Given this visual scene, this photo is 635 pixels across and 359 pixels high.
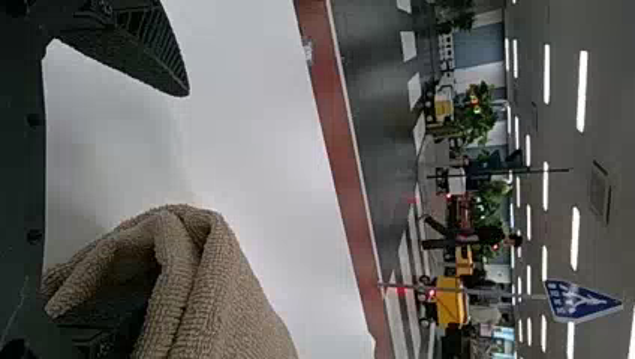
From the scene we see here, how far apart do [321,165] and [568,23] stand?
6932 millimetres

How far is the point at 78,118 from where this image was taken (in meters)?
0.166

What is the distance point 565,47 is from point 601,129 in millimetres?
1968

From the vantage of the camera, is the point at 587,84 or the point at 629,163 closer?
the point at 629,163

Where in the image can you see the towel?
[225,298]

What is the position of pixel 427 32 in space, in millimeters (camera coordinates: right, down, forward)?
(2947, -3926, 8657)

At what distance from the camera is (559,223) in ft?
20.560

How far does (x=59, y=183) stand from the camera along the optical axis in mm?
157

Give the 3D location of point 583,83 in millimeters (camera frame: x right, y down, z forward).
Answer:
(3966, -1423, 4794)

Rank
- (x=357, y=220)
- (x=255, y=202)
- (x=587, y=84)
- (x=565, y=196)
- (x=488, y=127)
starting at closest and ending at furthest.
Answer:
(x=255, y=202), (x=357, y=220), (x=587, y=84), (x=565, y=196), (x=488, y=127)

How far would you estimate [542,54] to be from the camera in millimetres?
6683

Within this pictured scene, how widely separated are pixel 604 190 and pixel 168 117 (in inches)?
227.65

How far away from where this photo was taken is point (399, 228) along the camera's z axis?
179.44 inches

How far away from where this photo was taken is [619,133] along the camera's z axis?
3920 mm

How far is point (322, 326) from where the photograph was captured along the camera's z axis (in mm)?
404

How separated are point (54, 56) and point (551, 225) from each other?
822.6cm

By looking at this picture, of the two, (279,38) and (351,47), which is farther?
(351,47)

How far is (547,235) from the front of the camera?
7008mm
